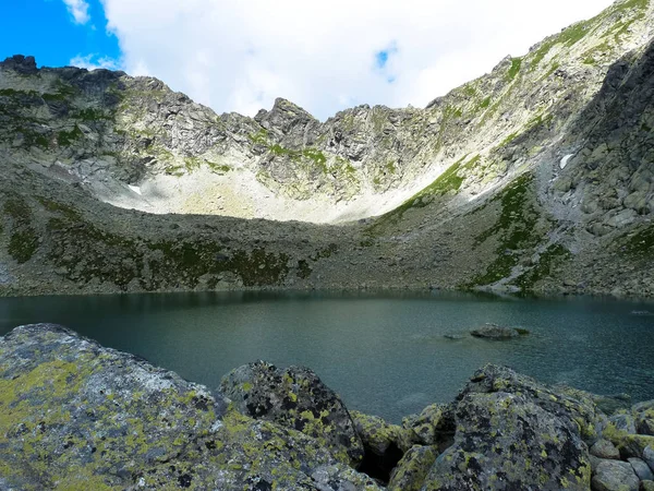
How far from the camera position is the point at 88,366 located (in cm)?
754

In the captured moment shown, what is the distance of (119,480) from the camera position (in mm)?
5957

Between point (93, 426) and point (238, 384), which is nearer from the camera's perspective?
point (93, 426)

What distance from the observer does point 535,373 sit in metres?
39.6

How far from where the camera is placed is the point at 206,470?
622cm

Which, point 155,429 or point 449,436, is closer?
point 155,429

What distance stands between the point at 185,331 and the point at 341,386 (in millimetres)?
32910

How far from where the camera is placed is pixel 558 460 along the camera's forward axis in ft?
28.5

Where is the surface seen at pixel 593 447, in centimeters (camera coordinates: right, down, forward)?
(685, 519, 1076)

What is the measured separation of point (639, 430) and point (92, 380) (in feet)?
47.8

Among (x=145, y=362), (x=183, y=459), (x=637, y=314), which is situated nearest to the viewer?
(x=183, y=459)

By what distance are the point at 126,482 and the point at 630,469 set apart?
1058 centimetres

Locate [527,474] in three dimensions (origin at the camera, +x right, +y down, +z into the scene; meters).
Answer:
(4.01, 4.58, 8.40)

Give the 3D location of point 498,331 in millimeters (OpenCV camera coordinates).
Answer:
(22986, 11457, 56062)

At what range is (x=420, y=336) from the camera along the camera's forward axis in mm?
57531

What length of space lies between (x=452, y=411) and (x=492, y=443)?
11.8ft

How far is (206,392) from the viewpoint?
7.50 m

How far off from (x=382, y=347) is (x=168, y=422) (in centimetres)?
4681

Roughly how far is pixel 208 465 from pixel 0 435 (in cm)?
302

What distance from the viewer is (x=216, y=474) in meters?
6.20

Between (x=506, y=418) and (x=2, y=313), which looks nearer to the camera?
(x=506, y=418)

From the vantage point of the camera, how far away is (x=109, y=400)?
23.1ft

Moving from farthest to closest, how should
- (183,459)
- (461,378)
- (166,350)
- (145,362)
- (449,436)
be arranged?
(166,350) > (461,378) > (449,436) > (145,362) > (183,459)
